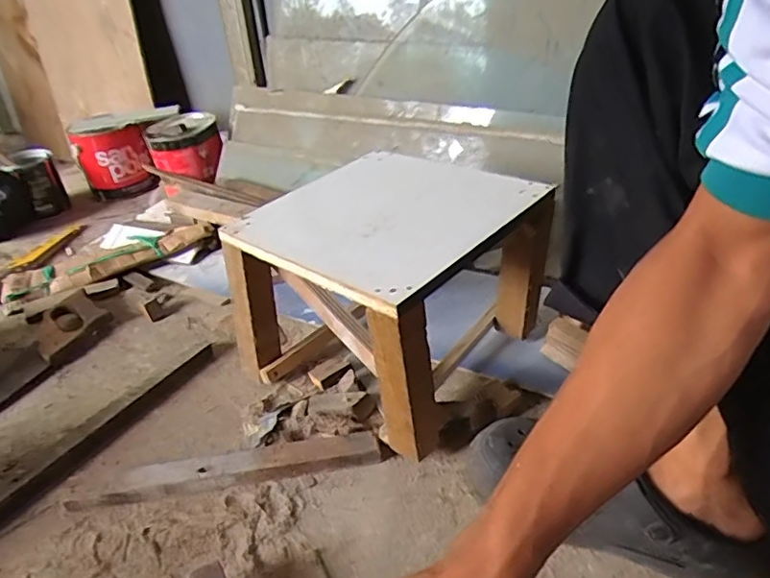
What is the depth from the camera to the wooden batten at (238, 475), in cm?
63.5
